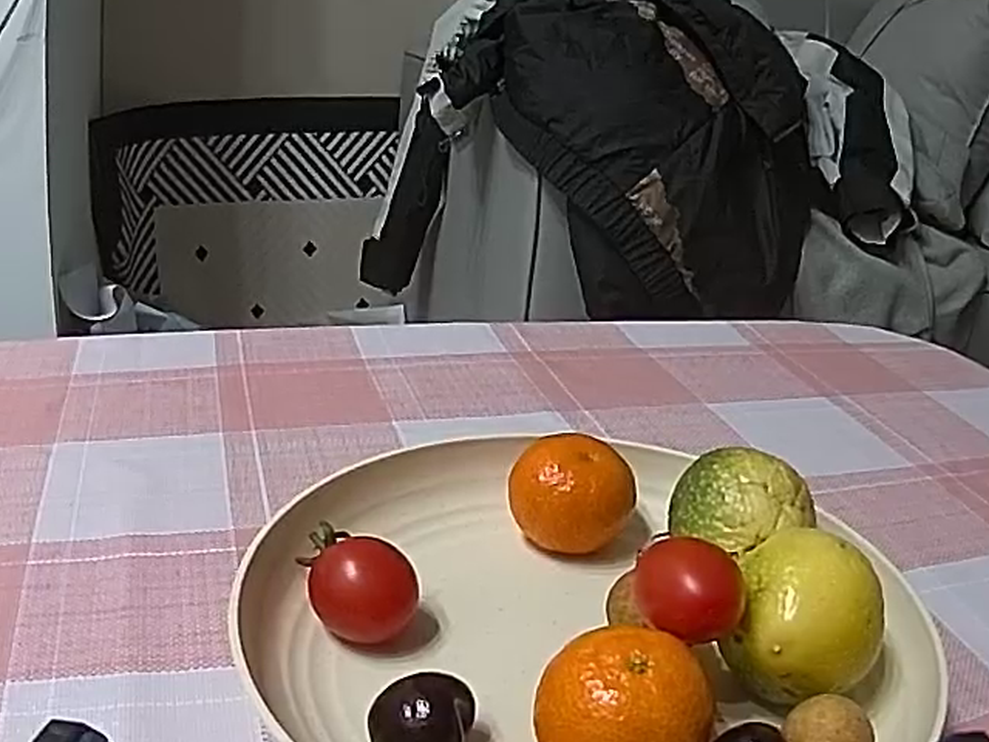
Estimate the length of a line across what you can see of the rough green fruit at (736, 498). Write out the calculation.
Real span ≈ 4.3 cm
Endpoints: (680, 479), (811, 524)
Span in pixels = √((811 − 680)² + (524 − 479)²) = 139 px
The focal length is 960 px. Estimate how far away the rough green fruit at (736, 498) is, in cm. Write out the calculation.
Depth = focal length × real span / span in pixels = 960 × 4.3 / 139 = 29.7 cm
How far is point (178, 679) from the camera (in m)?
0.250
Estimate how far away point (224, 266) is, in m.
1.584
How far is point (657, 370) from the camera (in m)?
0.490
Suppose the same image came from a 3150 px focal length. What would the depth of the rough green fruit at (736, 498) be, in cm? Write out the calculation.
Depth = focal length × real span / span in pixels = 3150 × 4.3 / 139 = 97.4 cm
